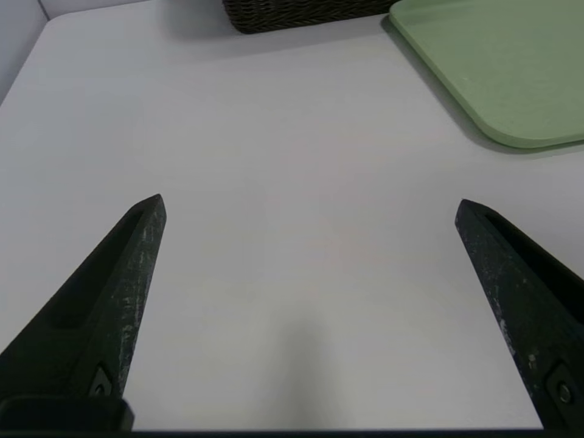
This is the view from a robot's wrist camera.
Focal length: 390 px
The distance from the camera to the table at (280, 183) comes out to 28.8 cm.
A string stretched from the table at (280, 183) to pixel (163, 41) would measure 28.8 cm.
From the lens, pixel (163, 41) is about 45.8 cm away.
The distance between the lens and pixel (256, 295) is 22.8 cm.
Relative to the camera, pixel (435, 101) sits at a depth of 34.2 cm.
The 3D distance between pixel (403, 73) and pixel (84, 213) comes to 30.5 cm.
